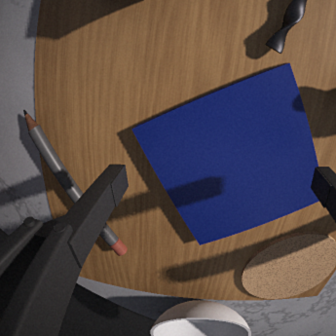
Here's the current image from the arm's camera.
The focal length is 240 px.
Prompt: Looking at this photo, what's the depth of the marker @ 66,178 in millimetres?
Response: around 168 mm

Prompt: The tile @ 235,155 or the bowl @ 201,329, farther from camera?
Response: the bowl

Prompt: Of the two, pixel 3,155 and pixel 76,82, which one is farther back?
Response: pixel 3,155

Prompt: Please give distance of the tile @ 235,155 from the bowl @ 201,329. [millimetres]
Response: around 234 mm

